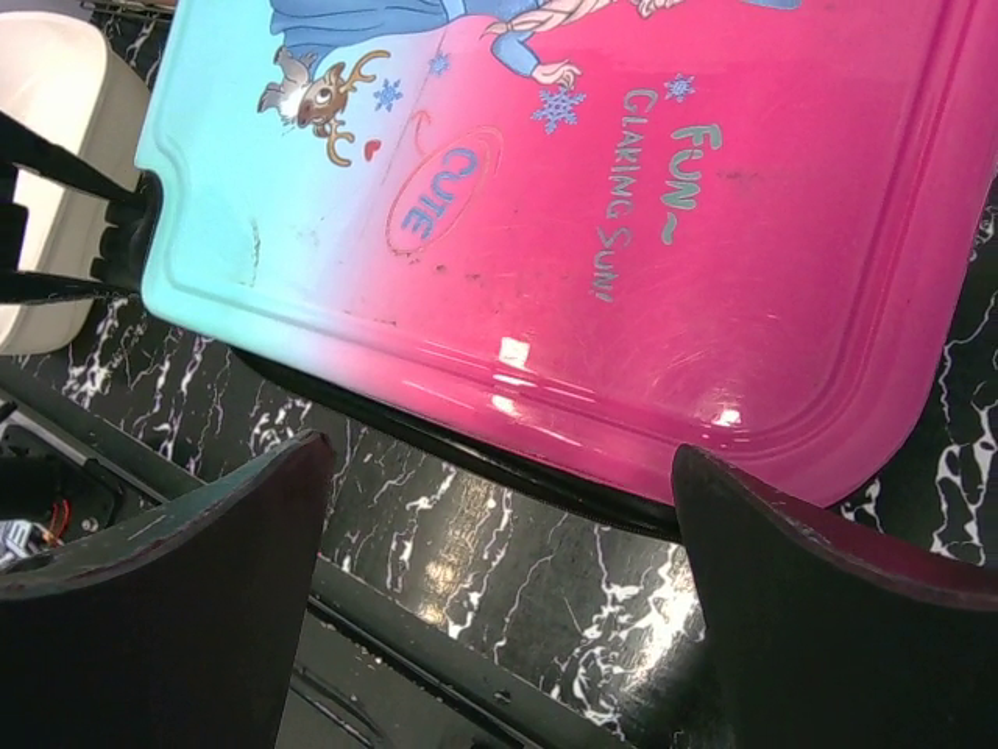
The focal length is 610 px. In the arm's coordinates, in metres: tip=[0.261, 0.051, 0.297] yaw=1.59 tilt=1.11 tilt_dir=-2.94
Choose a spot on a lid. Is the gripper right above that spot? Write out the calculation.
Lid: at (624, 234)
Spot straight below the gripper: (573, 475)
Gap right in the image ~ 0.026 m
Gap up in the image ~ 0.080 m
Image right, in the arm's axes = (cos(yaw), sin(yaw)) = (cos(1.59), sin(1.59)) = (-0.019, 1.000)
Image up, in the arm's axes = (-sin(yaw), cos(yaw)) = (-1.000, -0.019)
Move = gap right * image right + gap up * image up = 0.026 * (-0.019, 1.000) + 0.080 * (-1.000, -0.019) = (-0.080, 0.024) m
Target = tip + move = (0.261, 0.051) + (-0.080, 0.024) = (0.181, 0.075) m
Distance to move = sqrt((-0.080)**2 + 0.024**2) = 0.084 m
Lined up (within 0.02 m)? 0.084 >= 0.02, so no
